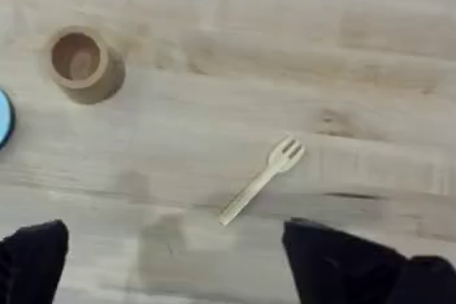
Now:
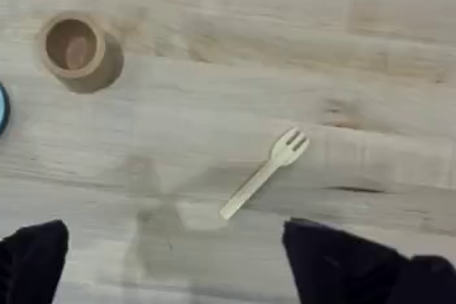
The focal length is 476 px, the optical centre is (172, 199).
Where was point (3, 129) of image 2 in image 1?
[8, 138]
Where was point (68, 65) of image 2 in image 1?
[72, 76]
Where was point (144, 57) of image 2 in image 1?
[145, 70]
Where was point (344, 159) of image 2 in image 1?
[339, 166]
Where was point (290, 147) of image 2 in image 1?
[286, 155]
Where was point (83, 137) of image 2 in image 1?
[86, 146]
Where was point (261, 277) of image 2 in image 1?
[260, 282]
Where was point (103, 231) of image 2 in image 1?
[104, 238]
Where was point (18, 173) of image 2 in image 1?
[23, 181]
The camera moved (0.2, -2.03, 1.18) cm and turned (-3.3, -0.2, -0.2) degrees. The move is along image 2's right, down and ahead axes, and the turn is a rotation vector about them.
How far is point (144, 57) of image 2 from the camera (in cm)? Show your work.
Match in image 1: (145, 70)
Lens distortion: small
Without the rotation = (145, 70) rotated by (3.3, 0.2, 0.2) degrees = (147, 40)
Shift in y = 40 - 57 = -17 px
Pixels from centre = 40 - 199 = -159 px
Depth = (focal length · move down - pixels from centre · move ahead) / shift = (476 · (-2.03) - (-159) · 1.18) / (-17) = (-966.28 - (-187.62)) / (-17) = -778.66 / (-17) = 45.8 cm
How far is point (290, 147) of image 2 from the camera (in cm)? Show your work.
Match in image 1: (286, 155)
Lens distortion: small
Without the rotation = (286, 155) rotated by (3.3, 0.2, 0.2) degrees = (289, 128)
Shift in y = 128 - 147 = -19 px
Pixels from centre = 128 - 199 = -71 px
Depth = (focal length · move down - pixels from centre · move ahead) / shift = (476 · (-2.03) - (-71) · 1.18) / (-19) = (-966.28 - (-83.78)) / (-19) = -882.5 / (-19) = 46.4 cm
